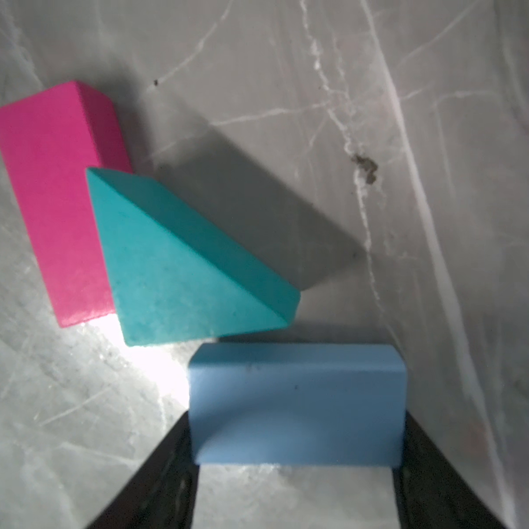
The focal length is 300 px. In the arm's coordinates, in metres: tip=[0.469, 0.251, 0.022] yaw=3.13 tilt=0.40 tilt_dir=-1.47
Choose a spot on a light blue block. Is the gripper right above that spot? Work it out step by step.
Light blue block: pixel (294, 403)
Going straight down, the gripper lands at: (294, 432)
Offset right in the picture ≈ 0.000 m
Offset up in the picture ≈ 0.015 m
Picture right, in the arm's axes = (cos(yaw), sin(yaw)) = (cos(3.13), sin(3.13)) = (-1.000, 0.012)
Picture up, in the arm's axes = (-sin(yaw), cos(yaw)) = (-0.012, -1.000)
Move = offset right · picture right + offset up · picture up = 0.000 · (-1.000, 0.012) + 0.015 · (-0.012, -1.000) = (0.000, -0.015) m
Goal = tip + move = (0.469, 0.251) + (0.000, -0.015) = (0.469, 0.236) m
Distance to move = √(0.000² + (-0.015)²) = 0.015 m
Lined up (within 0.02 m)? 0.015 < 0.02, so yes
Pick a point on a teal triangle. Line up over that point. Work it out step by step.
Teal triangle: pixel (171, 275)
Going straight down, the gripper lands at: (294, 432)
Offset right in the picture ≈ -0.030 m
Offset up in the picture ≈ 0.049 m
Picture right, in the arm's axes = (cos(yaw), sin(yaw)) = (cos(3.13), sin(3.13)) = (-1.000, 0.012)
Picture up, in the arm's axes = (-sin(yaw), cos(yaw)) = (-0.012, -1.000)
Move = offset right · picture right + offset up · picture up = -0.030 · (-1.000, 0.012) + 0.049 · (-0.012, -1.000) = (0.029, -0.049) m
Goal = tip + move = (0.469, 0.251) + (0.029, -0.049) = (0.498, 0.202) m
Distance to move = √(0.029² + (-0.049)²) = 0.057 m
Already lined up (within 0.02 m)? 0.057 ≥ 0.02, so no
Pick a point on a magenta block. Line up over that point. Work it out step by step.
Magenta block: pixel (52, 197)
Going straight down, the gripper lands at: (294, 432)
Offset right in the picture ≈ -0.068 m
Offset up in the picture ≈ 0.067 m
Picture right, in the arm's axes = (cos(yaw), sin(yaw)) = (cos(3.13), sin(3.13)) = (-1.000, 0.012)
Picture up, in the arm's axes = (-sin(yaw), cos(yaw)) = (-0.012, -1.000)
Move = offset right · picture right + offset up · picture up = -0.068 · (-1.000, 0.012) + 0.067 · (-0.012, -1.000) = (0.067, -0.068) m
Goal = tip + move = (0.469, 0.251) + (0.067, -0.068) = (0.536, 0.183) m
Distance to move = √(0.067² + (-0.068)²) = 0.095 m
Already lined up (within 0.02 m)? 0.095 ≥ 0.02, so no
